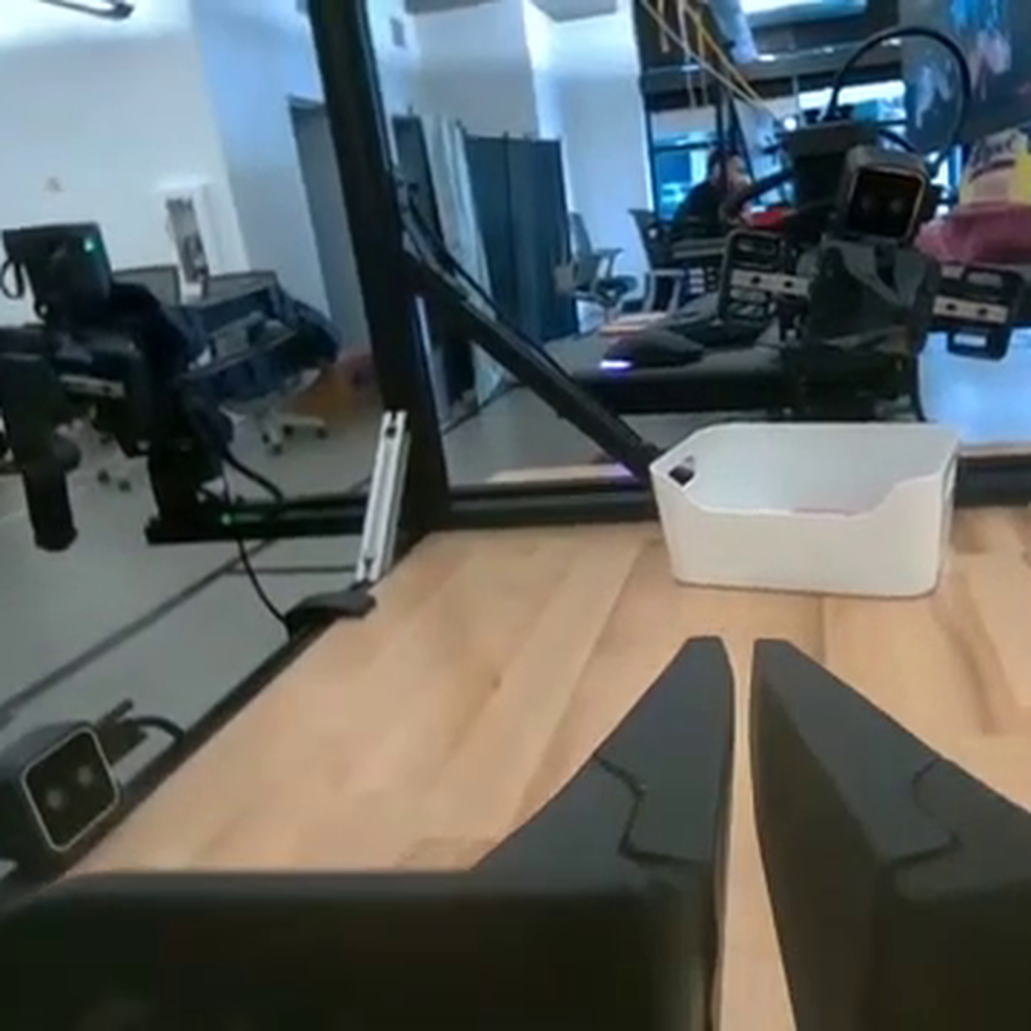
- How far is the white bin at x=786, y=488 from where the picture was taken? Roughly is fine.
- 72 centimetres
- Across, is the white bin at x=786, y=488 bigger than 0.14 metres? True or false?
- true
